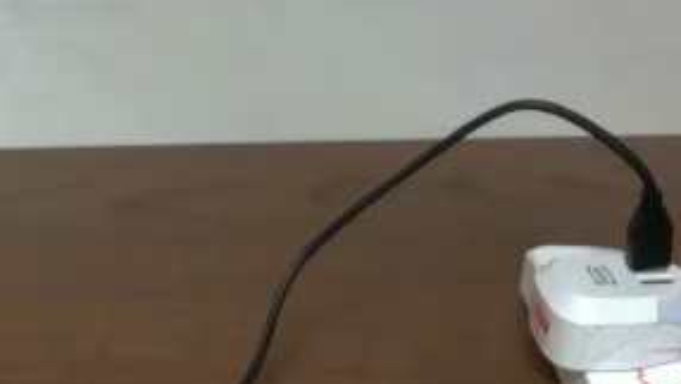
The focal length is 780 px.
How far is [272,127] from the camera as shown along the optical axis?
620mm

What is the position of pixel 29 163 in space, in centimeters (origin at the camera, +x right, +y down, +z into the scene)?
(-24.8, -2.4, 59.3)

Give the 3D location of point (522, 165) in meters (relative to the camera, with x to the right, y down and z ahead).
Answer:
(0.129, -0.018, 0.589)

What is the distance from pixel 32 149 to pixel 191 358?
0.322 meters

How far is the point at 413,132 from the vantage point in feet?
2.052

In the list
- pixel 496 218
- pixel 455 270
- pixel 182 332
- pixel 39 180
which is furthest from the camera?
pixel 39 180

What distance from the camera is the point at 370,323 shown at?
0.412m

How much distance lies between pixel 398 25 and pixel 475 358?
0.287 meters

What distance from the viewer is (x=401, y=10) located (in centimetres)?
58.5

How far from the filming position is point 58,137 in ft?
2.017

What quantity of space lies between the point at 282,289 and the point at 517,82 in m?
0.280

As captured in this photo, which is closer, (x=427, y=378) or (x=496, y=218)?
(x=427, y=378)

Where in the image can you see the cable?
(253, 363)

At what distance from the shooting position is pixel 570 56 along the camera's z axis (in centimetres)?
60.5

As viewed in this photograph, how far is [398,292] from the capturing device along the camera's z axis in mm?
439

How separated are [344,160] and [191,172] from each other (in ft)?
0.377

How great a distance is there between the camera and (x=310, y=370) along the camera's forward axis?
0.376m

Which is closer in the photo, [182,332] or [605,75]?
[182,332]
